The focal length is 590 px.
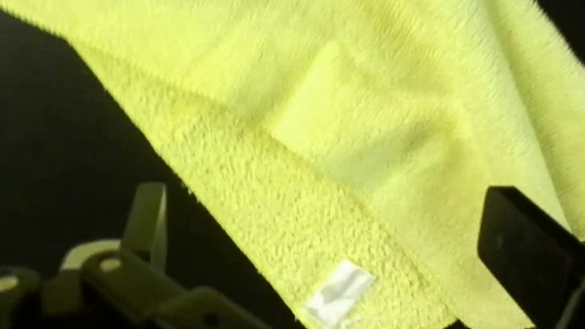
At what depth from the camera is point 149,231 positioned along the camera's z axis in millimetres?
128

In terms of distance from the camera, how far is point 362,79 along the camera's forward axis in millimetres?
219

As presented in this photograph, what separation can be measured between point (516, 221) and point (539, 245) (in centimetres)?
1.1

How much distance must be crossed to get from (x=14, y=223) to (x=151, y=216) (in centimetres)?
14.2

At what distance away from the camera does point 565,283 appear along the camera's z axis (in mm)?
134

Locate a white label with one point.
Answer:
[340,295]

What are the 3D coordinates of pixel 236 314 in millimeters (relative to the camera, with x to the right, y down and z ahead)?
(-9, 24, 95)

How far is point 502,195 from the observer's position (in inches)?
6.25

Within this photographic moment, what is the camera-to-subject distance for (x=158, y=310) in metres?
0.09

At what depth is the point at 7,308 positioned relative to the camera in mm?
96

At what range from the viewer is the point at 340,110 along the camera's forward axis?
0.719ft

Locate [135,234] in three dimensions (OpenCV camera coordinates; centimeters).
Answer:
(-3.4, 1.5, 12.7)

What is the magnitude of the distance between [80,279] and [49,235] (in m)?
0.15

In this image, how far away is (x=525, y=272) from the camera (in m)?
0.15
